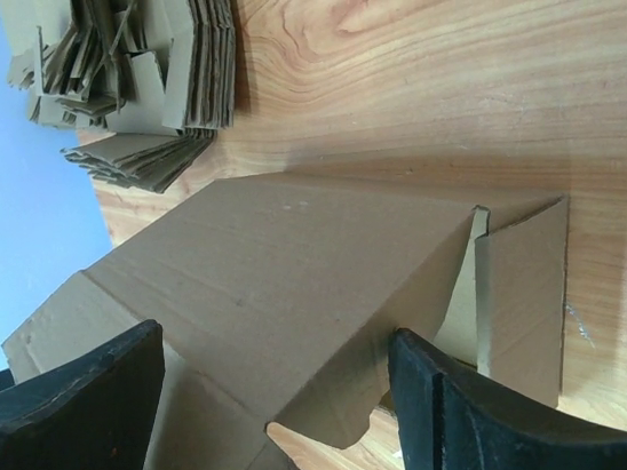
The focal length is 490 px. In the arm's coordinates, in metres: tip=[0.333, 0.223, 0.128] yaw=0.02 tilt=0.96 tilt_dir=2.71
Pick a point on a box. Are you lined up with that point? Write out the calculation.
Box: at (294, 263)
Spot straight below the gripper: (275, 330)
Gap right in the picture: about -0.018 m, after correcting for the viewing angle (in raw pixels, the point is right of the landing spot)
Gap up in the picture: about 0.008 m
Picture right, in the arm's axes = (cos(yaw), sin(yaw)) = (cos(0.02), sin(0.02)) = (1.000, 0.020)
Picture up, in the arm's axes = (-sin(yaw), cos(yaw)) = (-0.020, 1.000)
Move = gap right * picture right + gap up * picture up = -0.018 * (1.000, 0.020) + 0.008 * (-0.020, 1.000) = (-0.018, 0.008) m
Target = tip + move = (0.333, 0.223) + (-0.018, 0.008) = (0.315, 0.231) m
Distance to move = sqrt((-0.018)^2 + 0.008^2) = 0.01970 m
Lined up (within 0.02 m)? 0.01970 < 0.02, so yes
